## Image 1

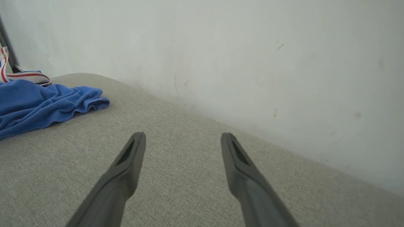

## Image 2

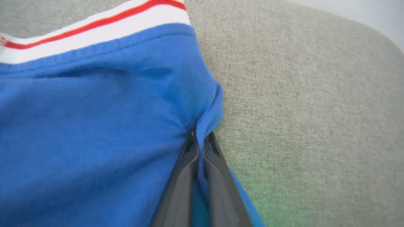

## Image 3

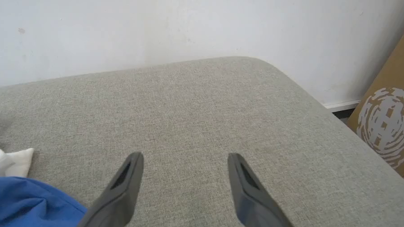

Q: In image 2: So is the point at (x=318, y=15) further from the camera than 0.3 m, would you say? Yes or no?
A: No
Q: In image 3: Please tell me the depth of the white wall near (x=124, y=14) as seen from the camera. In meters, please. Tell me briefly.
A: 0.414 m.
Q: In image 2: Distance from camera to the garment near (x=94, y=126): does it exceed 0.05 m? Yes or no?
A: Yes
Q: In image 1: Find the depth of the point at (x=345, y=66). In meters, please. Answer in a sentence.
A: The camera is 0.318 m from the point at (x=345, y=66).
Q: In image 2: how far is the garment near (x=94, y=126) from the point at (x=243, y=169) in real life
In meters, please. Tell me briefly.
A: 0.094 m
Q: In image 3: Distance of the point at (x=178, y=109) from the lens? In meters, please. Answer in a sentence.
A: I'd say 0.270 m.
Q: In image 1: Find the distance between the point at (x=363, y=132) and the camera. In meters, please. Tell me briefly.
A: Depth: 0.345 m.
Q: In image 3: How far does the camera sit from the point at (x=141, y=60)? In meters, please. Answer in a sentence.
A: Its depth is about 0.478 m.
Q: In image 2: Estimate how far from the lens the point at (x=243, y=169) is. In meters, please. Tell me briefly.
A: Depth: 0.097 m.
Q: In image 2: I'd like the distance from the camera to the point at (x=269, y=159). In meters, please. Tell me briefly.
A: Around 0.102 m.
